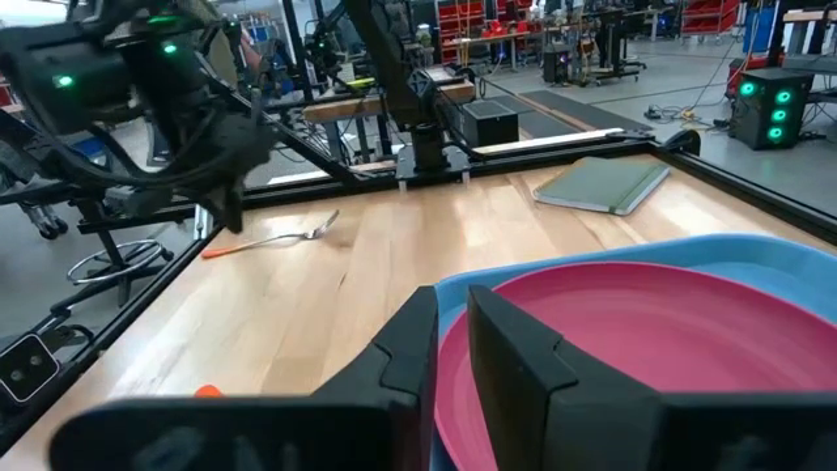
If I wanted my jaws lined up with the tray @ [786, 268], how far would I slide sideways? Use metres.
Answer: Roughly 0.314 m to the right for the tray.
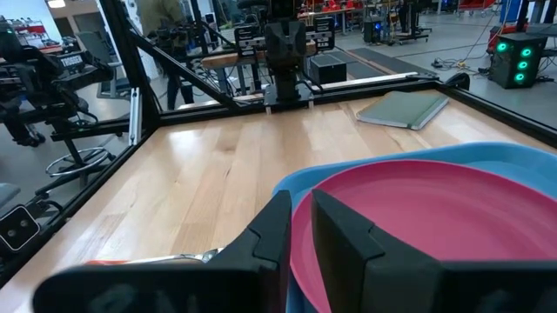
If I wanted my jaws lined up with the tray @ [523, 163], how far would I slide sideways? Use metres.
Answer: Roughly 0.314 m to the right for the tray.
